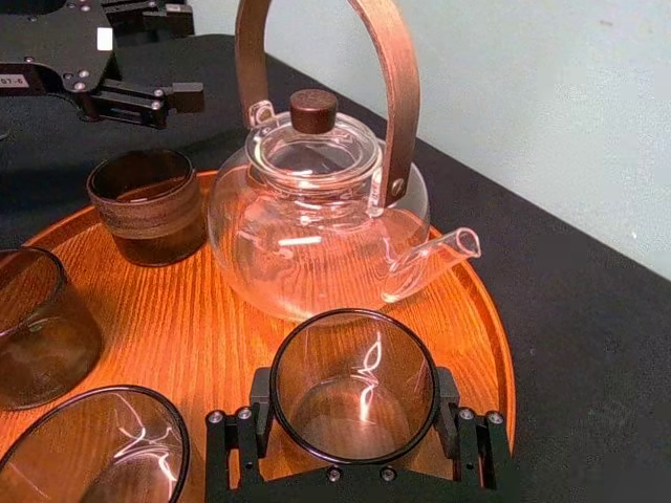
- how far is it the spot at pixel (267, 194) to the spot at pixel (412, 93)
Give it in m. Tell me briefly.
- distance from the spot at pixel (267, 194) to the spot at pixel (412, 93) is roughly 0.095 m
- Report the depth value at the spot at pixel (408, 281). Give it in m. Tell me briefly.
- From the lens, the spot at pixel (408, 281) is about 0.229 m away.
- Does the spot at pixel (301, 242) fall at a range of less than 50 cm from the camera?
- Yes
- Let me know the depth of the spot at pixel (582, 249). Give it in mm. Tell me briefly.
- The spot at pixel (582, 249) is at a depth of 323 mm.
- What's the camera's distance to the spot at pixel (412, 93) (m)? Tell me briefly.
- The range from the camera to the spot at pixel (412, 93) is 0.179 m.
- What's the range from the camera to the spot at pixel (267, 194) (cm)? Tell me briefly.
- The range from the camera to the spot at pixel (267, 194) is 23.0 cm.
